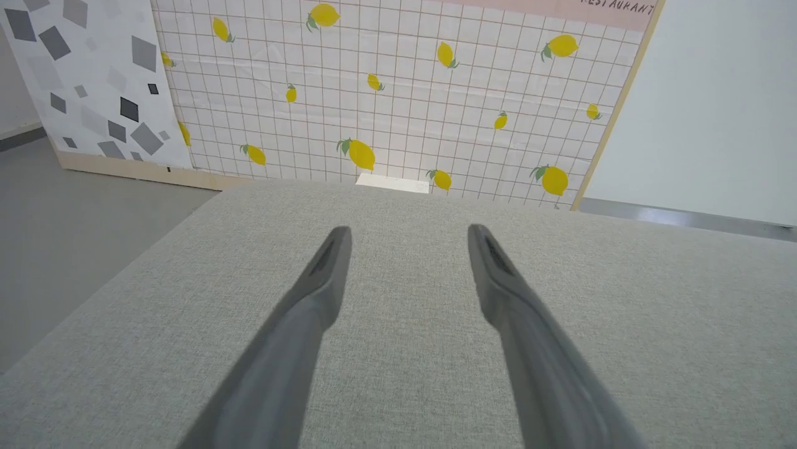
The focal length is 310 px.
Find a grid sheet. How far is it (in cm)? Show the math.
Position in the image: (424, 120)
Edges: (167, 71), (610, 116)
Span in the image = sqrt((610 - 167)^2 + (116 - 71)^2) = 445 px
Physical span: about 122.3 cm
Distance = focal length * physical span / span in the image = 310 * 122.3 / 445 = 85.2 cm
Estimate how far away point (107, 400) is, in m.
0.182
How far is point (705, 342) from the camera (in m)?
0.238
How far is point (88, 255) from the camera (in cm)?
77.6
